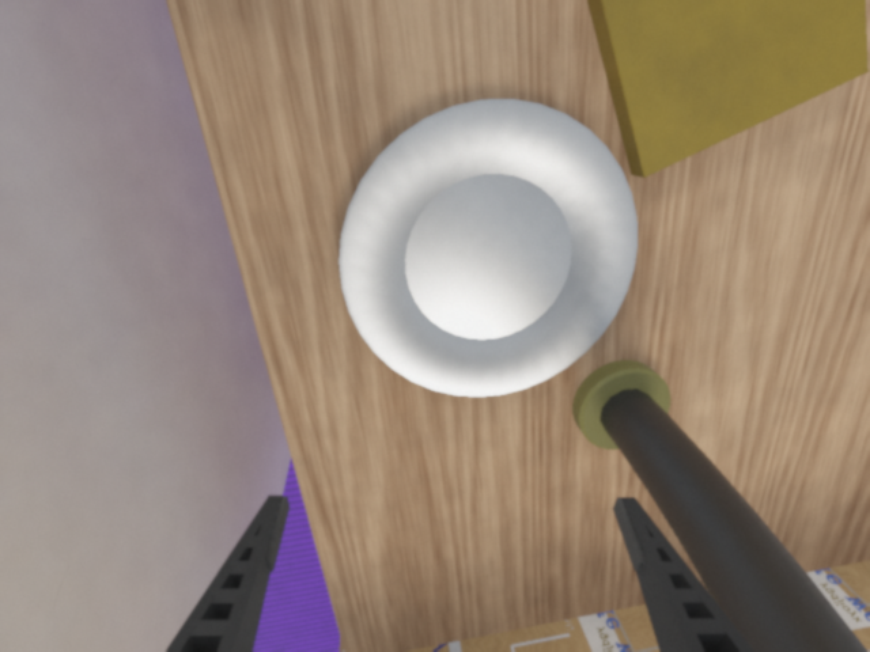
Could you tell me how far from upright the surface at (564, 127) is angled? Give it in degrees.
roughly 81°
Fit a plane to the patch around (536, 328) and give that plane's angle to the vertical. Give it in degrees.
roughly 73°
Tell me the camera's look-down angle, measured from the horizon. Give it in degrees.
roughly 66°
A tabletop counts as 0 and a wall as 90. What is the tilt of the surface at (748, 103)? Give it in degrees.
roughly 0°
